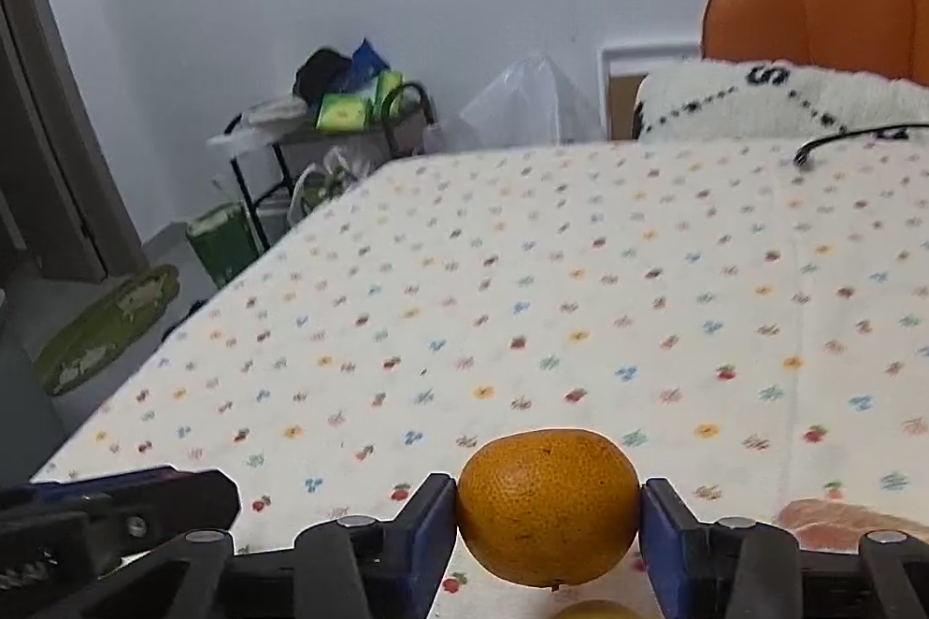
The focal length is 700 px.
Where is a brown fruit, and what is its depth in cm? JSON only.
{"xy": [550, 501], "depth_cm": 12.0}
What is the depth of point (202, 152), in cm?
225.6
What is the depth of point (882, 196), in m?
0.346
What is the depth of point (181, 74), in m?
2.080
